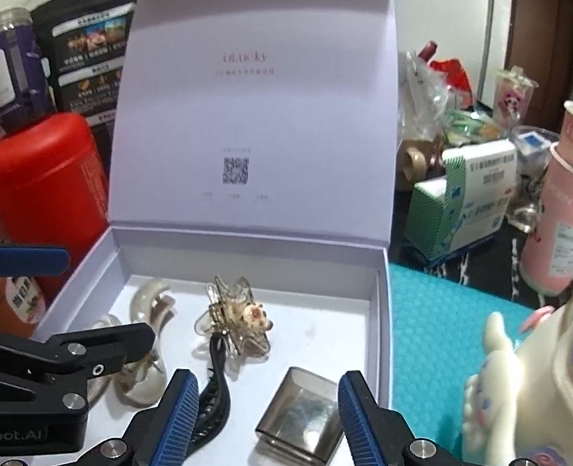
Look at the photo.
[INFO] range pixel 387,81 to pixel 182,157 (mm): 160
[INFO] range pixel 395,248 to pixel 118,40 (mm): 327
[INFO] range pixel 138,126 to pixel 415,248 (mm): 268
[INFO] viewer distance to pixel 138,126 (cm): 27
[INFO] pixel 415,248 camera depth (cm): 33
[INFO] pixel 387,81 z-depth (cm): 23
